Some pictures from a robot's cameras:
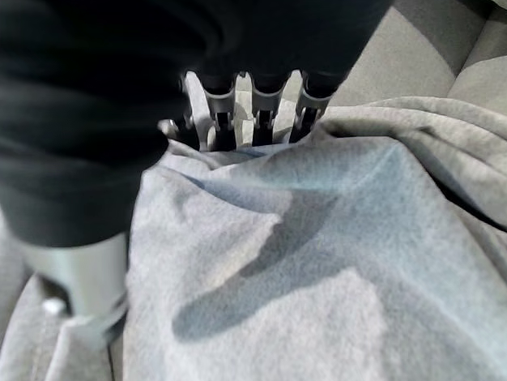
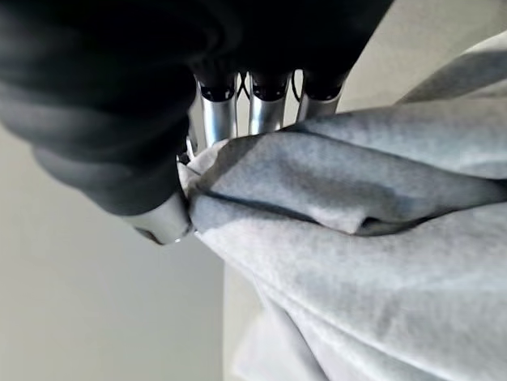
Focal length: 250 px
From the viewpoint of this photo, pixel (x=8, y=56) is 4 centimetres away.
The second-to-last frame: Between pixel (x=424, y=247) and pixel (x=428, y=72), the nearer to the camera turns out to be pixel (x=424, y=247).
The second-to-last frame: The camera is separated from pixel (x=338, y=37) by 7 centimetres.
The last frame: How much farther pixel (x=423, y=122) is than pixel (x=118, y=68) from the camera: 4 centimetres.
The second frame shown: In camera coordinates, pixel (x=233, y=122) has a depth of 14 centimetres.
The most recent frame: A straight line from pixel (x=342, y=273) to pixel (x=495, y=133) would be 6 centimetres long.
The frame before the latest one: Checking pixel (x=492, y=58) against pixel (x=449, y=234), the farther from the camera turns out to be pixel (x=492, y=58).
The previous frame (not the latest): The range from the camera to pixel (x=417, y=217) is 10 centimetres.
